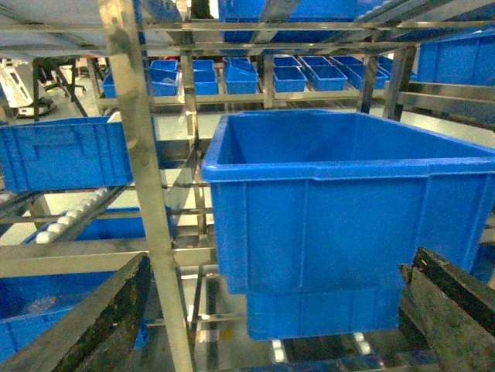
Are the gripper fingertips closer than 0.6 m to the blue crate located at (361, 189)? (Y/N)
Y
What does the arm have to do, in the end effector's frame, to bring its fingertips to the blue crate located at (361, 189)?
right 0.108 m, then down 0.098 m, then forward 0.220 m
